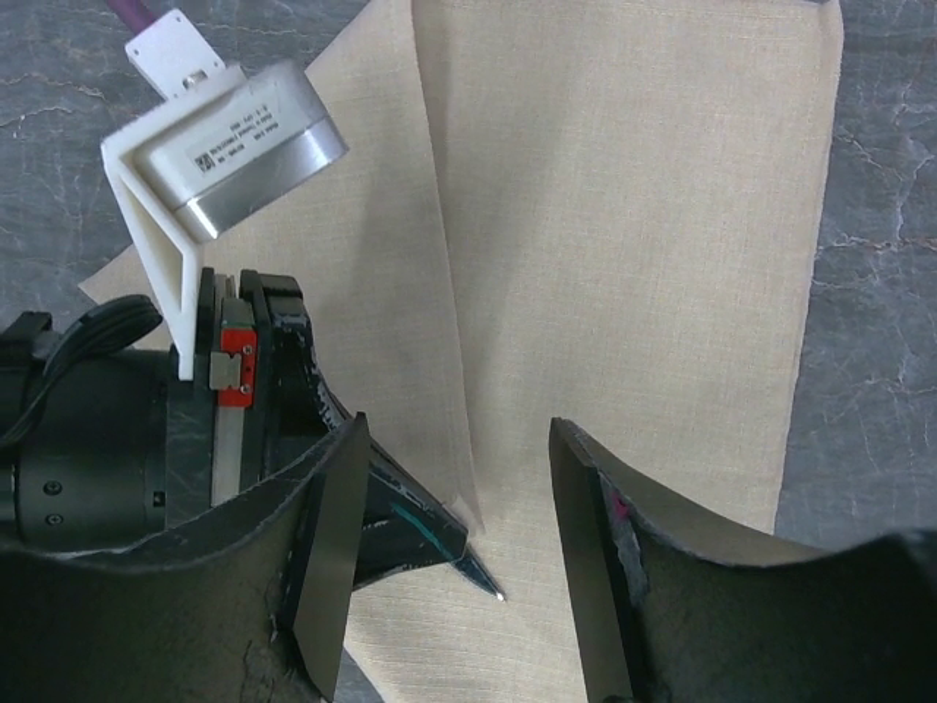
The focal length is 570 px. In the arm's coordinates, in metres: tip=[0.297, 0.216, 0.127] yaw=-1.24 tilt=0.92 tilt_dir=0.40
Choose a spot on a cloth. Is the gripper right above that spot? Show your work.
Cloth: at (564, 220)
Spot straight below the gripper: (482, 411)
Offset right in the image: about 0.037 m
Offset up in the image: about 0.086 m
Image right, in the arm's axes = (cos(yaw), sin(yaw)) = (cos(-1.24), sin(-1.24)) = (0.325, -0.946)
Image up, in the arm's axes = (-sin(yaw), cos(yaw)) = (0.946, 0.325)
Move = offset right * image right + offset up * image up = 0.037 * (0.325, -0.946) + 0.086 * (0.946, 0.325) = (0.093, -0.007) m
New position = tip + move = (0.297, 0.216) + (0.093, -0.007) = (0.390, 0.209) m
Distance to move = sqrt(0.093^2 + (-0.007)^2) = 0.093 m
Lined up (within 0.02 m)? 0.093 >= 0.02, so no
